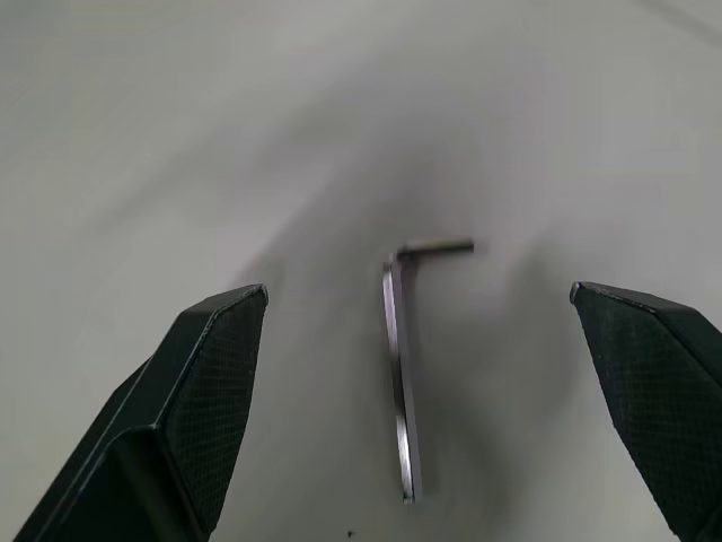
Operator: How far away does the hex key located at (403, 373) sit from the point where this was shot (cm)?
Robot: approximately 12 cm
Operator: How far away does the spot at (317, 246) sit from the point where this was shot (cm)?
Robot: approximately 13 cm
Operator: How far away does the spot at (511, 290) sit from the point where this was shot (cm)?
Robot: approximately 12 cm
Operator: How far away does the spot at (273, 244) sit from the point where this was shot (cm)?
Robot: approximately 13 cm
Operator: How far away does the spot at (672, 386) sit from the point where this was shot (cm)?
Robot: approximately 7 cm
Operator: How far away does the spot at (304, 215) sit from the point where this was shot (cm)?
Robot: approximately 13 cm
